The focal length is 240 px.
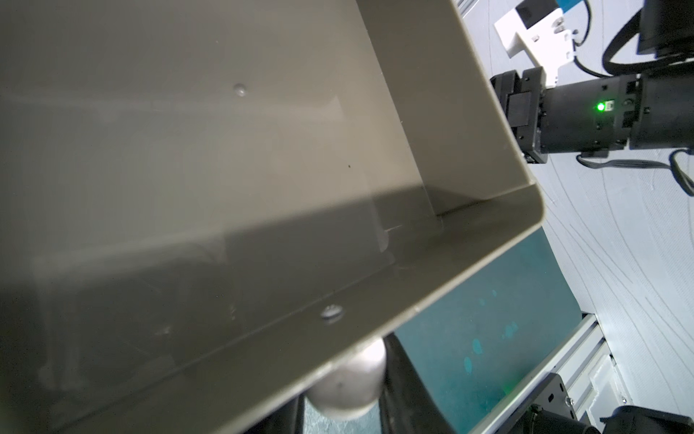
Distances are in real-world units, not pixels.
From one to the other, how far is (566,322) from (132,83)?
0.625 metres

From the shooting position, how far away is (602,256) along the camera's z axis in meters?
0.458

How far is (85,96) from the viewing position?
92 mm

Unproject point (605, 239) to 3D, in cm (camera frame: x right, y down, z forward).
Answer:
(48.9, 4.8, 45.1)

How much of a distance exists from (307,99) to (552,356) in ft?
1.658

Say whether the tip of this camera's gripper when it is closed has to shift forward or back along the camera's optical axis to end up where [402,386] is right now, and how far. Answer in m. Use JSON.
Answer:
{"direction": "back", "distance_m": 0.028}

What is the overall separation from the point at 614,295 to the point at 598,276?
36 mm

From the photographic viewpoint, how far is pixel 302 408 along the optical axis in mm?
83

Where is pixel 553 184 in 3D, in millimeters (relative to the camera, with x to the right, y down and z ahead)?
(435, -54, 503)

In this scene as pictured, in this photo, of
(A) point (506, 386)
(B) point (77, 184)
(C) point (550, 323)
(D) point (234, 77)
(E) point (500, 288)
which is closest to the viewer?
(B) point (77, 184)

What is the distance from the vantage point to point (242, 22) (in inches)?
4.63

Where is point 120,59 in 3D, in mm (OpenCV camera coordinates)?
(-91, -58, 98)

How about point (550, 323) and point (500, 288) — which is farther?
point (550, 323)

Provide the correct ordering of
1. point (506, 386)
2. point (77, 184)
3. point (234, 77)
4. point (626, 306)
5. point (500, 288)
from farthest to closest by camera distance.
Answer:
point (626, 306), point (500, 288), point (506, 386), point (234, 77), point (77, 184)

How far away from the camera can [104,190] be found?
0.293ft

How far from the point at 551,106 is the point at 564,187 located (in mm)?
405

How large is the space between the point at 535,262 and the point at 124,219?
1.817ft

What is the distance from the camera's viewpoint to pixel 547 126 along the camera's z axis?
19.9 centimetres

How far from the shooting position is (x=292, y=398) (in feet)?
0.219

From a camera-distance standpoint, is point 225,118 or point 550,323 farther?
point 550,323

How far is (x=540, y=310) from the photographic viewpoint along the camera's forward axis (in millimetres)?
402

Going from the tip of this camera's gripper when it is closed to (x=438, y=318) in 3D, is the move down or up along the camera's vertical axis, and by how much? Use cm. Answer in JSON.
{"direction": "down", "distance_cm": 7.4}

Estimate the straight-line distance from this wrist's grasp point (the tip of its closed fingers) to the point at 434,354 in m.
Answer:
0.242

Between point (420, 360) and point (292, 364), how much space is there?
9.91 inches

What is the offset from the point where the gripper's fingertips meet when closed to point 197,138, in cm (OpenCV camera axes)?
(-6.3, -8.0, 0.8)

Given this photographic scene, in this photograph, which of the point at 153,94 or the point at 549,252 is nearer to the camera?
the point at 153,94

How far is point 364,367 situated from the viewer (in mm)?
73
